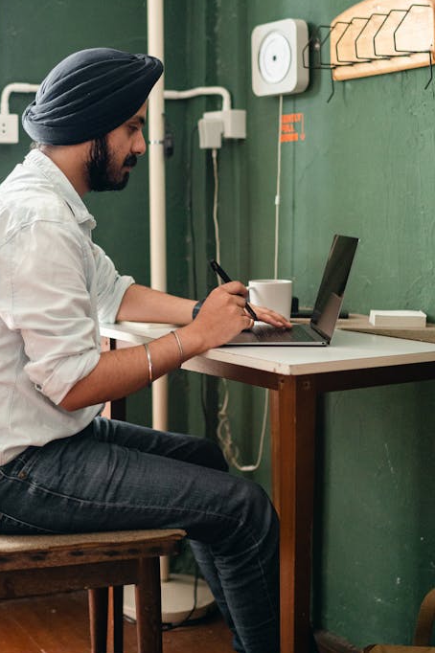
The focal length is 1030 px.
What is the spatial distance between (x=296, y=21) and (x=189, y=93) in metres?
0.52

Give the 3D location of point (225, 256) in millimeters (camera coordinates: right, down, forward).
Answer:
(23, -203, 2957)

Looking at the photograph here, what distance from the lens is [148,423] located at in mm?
3076

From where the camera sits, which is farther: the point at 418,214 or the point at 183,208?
the point at 183,208

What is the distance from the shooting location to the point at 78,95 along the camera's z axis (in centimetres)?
187

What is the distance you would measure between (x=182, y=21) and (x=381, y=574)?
1.65 m

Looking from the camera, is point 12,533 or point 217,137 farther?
point 217,137

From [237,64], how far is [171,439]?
120 centimetres

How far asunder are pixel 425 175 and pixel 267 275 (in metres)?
0.66

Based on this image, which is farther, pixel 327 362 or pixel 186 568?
pixel 186 568

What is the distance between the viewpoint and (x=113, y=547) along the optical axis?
177 cm

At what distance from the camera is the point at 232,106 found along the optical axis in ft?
9.52

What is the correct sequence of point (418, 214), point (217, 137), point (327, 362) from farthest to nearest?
point (217, 137)
point (418, 214)
point (327, 362)

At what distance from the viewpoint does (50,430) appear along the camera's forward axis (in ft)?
5.86

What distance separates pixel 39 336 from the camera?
1.69m

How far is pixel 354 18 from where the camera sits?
2.39 m

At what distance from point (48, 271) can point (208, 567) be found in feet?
2.58

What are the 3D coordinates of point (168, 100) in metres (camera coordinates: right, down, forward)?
(-0.15, -0.67, 3.01)

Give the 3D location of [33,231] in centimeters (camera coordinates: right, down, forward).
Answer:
(-31, -16, 170)

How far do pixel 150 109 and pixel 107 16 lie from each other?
0.33 meters

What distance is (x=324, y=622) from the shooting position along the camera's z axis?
2644 millimetres

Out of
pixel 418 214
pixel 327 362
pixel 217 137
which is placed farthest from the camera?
pixel 217 137

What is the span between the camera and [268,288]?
6.99ft
